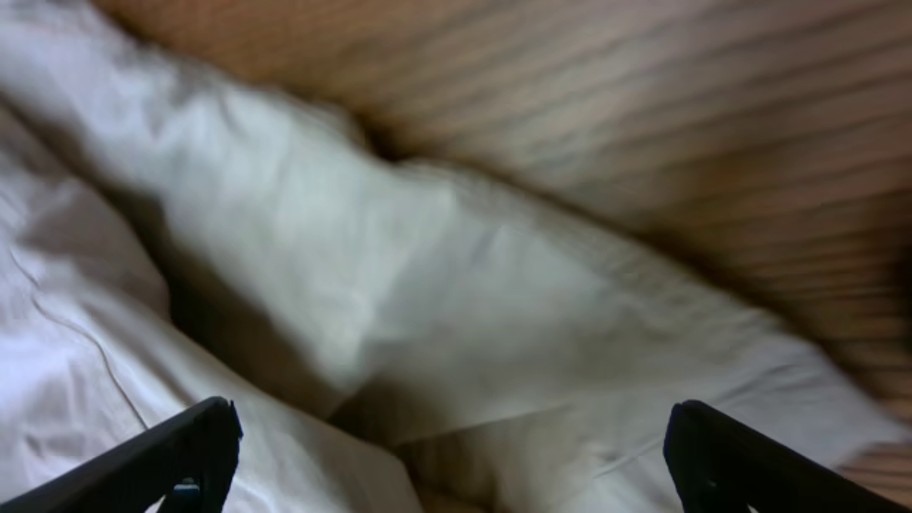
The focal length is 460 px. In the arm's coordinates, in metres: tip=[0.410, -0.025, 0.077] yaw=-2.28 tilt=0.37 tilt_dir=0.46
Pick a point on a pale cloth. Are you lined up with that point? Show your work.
Pale cloth: at (492, 335)
Spot straight below the gripper: (530, 290)
Gap right in the image: about -0.014 m
Gap up in the image: about -0.022 m
Image right, in the arm's axes = (cos(yaw), sin(yaw)) = (cos(-2.28), sin(-2.28)) = (-0.651, -0.759)
Image up, in the arm's axes = (-sin(yaw), cos(yaw)) = (0.759, -0.651)
Move = gap right * image right + gap up * image up = -0.014 * (-0.651, -0.759) + (-0.022) * (0.759, -0.651) = (-0.008, 0.025) m
Target = tip + move = (0.410, -0.025) + (-0.008, 0.025) = (0.402, 0.000) m
Length of the move = sqrt((-0.008)^2 + 0.025^2) = 0.026 m
Lined up (within 0.02 m)? 0.026 >= 0.02, so no
